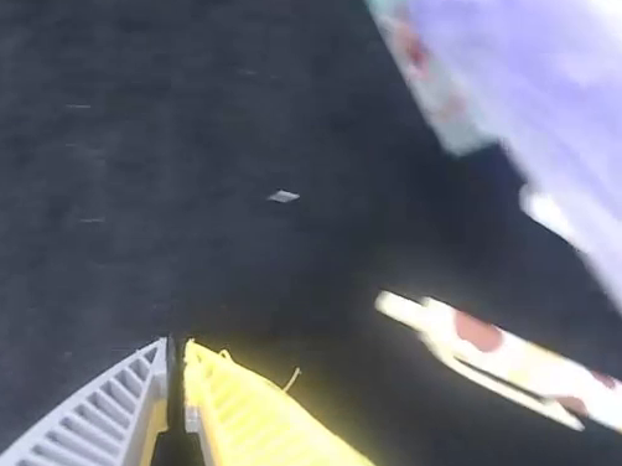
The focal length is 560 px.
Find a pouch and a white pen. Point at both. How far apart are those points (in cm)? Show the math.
Pouch: at (560, 98), depth ≈ 15.4 cm
White pen: at (522, 363), depth ≈ 14.8 cm
Gap across the image ≈ 7.3 cm
Depth gap = 15.4 − 14.8 = 0.6 cm
Distance = √(gap across the image² + depth gap²) = √(7.3² + 0.6²) = 7.3 cm
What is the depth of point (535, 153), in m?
0.153
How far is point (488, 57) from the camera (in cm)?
15.4
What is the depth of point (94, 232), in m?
0.142
